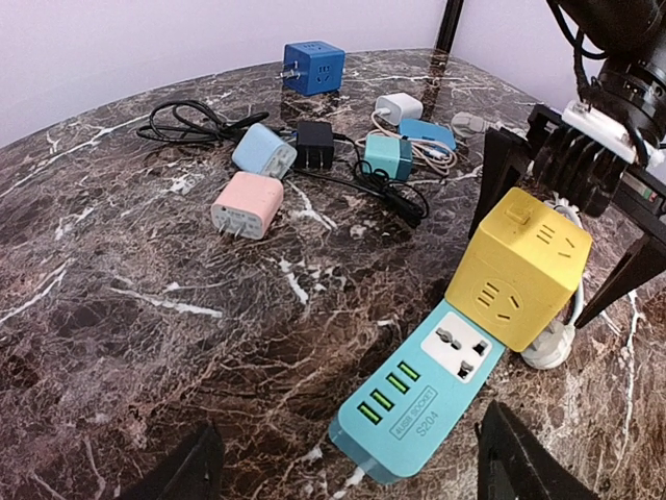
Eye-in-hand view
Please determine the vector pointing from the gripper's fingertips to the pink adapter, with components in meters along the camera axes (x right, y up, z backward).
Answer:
[-0.058, 0.082, -0.150]
